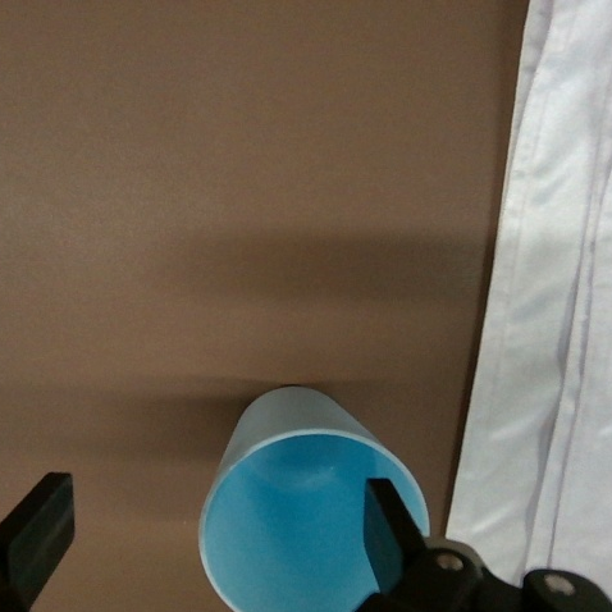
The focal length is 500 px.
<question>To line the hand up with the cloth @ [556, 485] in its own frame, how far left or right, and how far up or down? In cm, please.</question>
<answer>Right by 16.4 centimeters, then down by 3.2 centimeters.</answer>
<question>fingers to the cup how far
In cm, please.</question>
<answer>Roughly 7.7 centimeters.</answer>
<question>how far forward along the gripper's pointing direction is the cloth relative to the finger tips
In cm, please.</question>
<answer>Roughly 8.1 centimeters.</answer>
